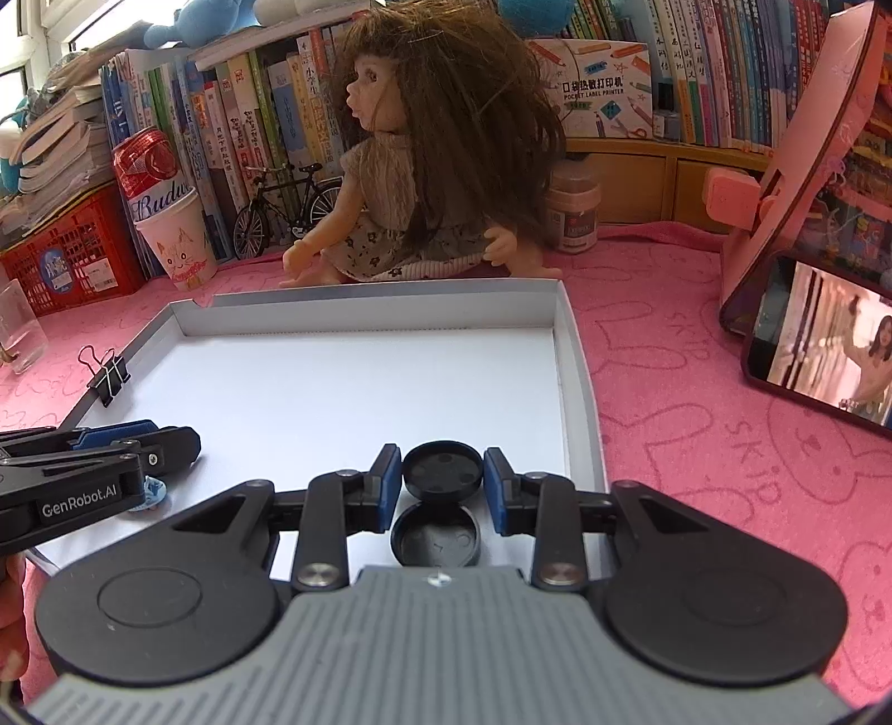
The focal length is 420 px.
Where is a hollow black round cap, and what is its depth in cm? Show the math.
Position in the image: (441, 472)
Edges: (442, 440), (442, 503)
Size in pixels = 503 - 440 = 63 px
True size ≈ 2.4 cm
Depth = focal length * true size / size in pixels = 420 * 2.4 / 63 = 16.0 cm
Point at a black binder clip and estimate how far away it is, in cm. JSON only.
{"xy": [110, 373], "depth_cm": 22.2}
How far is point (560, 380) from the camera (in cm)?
21.6
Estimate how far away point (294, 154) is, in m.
0.395
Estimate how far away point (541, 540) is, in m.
0.067
